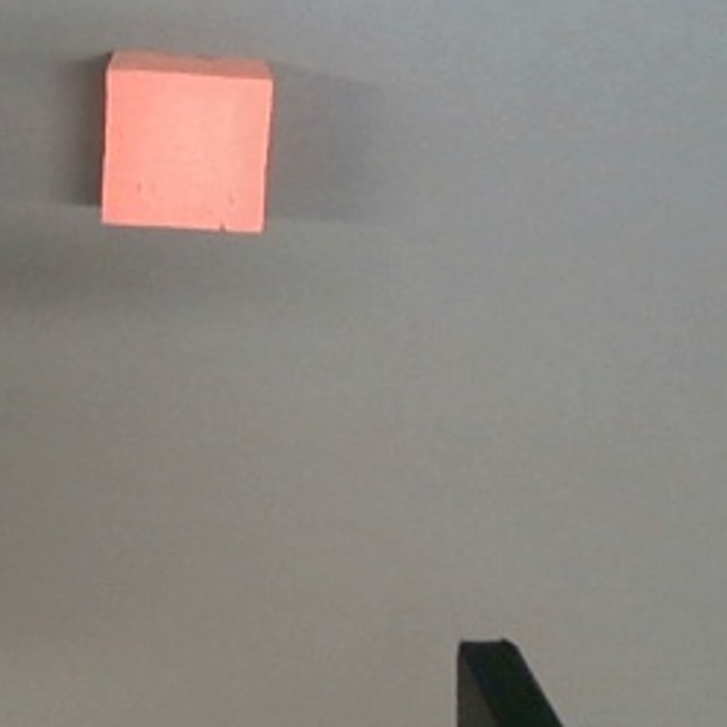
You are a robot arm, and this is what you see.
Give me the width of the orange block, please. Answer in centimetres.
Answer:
6.1
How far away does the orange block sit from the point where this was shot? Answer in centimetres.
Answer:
42.5
